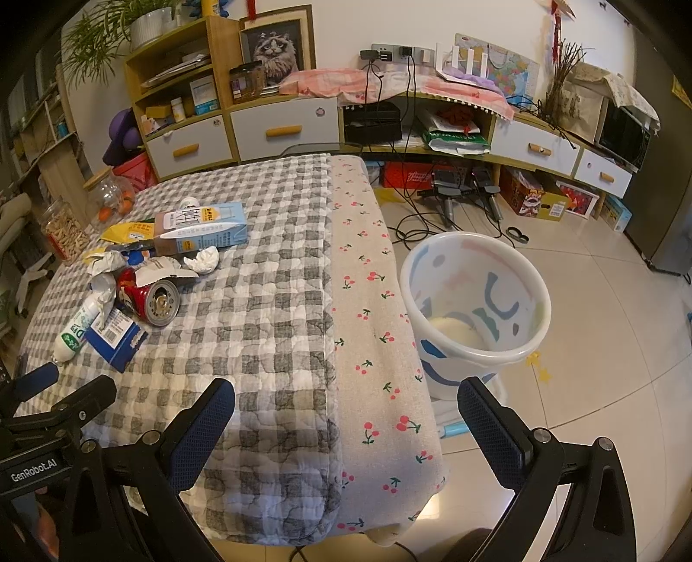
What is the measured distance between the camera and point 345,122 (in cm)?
74.4

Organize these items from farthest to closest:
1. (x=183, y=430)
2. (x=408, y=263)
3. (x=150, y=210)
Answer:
1. (x=150, y=210)
2. (x=408, y=263)
3. (x=183, y=430)

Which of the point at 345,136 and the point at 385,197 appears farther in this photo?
the point at 385,197

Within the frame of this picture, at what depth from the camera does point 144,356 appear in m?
0.22

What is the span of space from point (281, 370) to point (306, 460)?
3.00 inches

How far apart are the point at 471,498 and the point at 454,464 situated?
81 millimetres

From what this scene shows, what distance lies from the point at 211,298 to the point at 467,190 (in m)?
0.95

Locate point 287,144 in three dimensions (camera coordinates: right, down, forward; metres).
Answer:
(-0.204, -0.542, 0.770)

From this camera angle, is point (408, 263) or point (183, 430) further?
point (408, 263)

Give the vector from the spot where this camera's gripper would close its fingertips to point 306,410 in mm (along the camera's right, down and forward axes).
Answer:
(-32, 43, 57)

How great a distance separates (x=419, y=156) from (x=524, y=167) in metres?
0.44

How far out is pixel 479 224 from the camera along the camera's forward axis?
0.84 meters

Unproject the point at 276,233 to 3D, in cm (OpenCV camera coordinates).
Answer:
(-9.1, -9.0, 32.3)

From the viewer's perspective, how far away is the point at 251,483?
148 millimetres

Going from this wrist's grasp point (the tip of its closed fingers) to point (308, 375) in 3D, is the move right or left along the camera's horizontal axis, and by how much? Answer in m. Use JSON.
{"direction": "left", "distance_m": 0.032}

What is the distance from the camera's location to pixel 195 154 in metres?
0.76

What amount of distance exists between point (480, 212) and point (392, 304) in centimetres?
86.6

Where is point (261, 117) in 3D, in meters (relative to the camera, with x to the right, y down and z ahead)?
(-0.284, -0.614, 0.687)

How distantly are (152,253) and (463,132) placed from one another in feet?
3.23

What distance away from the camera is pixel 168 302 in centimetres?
23.9

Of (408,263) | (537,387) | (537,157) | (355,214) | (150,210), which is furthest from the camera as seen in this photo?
(537,157)

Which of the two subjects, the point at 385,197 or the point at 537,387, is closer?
the point at 537,387

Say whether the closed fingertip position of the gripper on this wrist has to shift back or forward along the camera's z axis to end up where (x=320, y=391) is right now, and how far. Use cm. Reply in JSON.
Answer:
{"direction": "forward", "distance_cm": 6.7}

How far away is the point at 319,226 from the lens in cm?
32.6

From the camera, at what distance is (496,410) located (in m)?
0.08

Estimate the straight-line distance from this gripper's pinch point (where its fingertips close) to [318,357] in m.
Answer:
0.09

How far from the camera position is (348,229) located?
330mm
